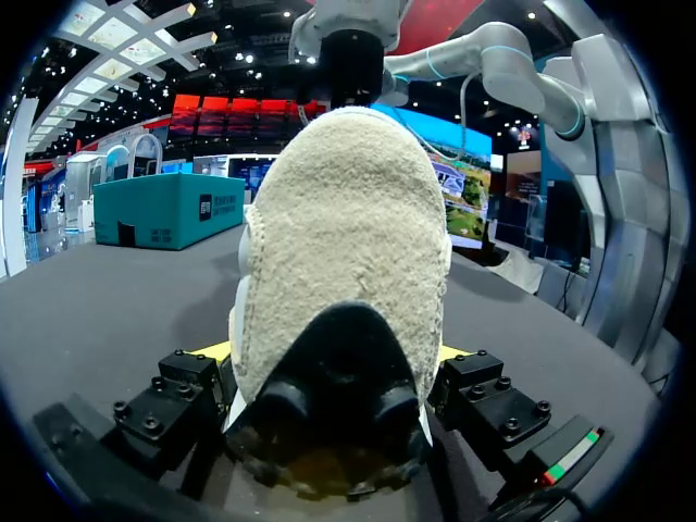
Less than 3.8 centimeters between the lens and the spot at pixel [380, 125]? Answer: no
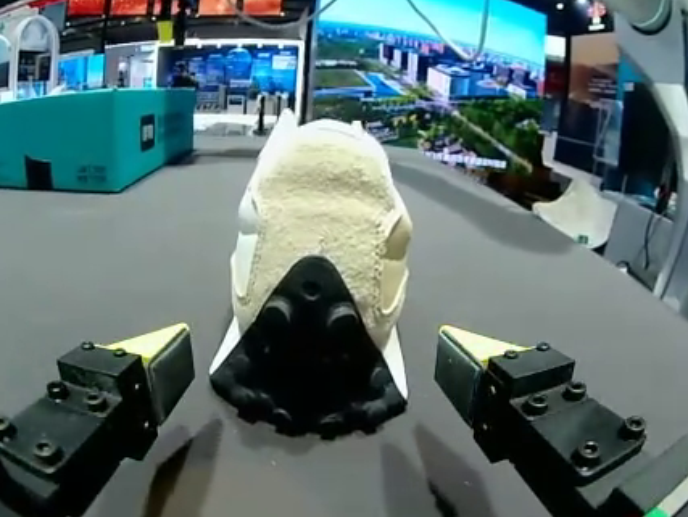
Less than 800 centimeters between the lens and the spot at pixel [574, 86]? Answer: yes
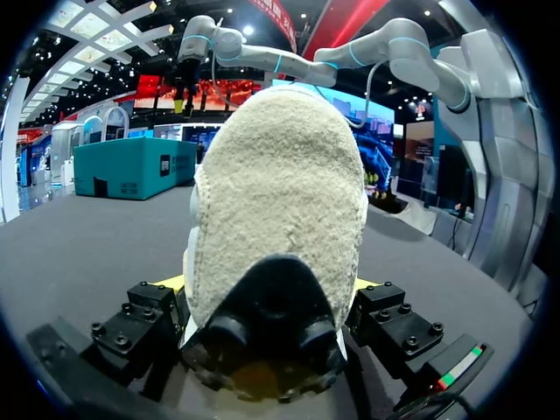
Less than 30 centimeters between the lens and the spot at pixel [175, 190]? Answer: no
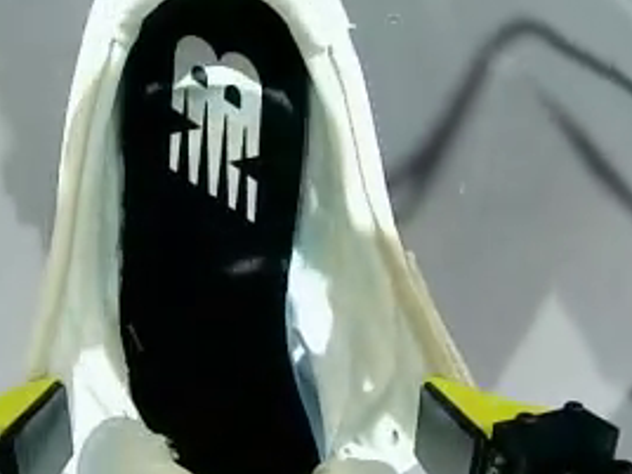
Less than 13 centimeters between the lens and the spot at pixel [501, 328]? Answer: no
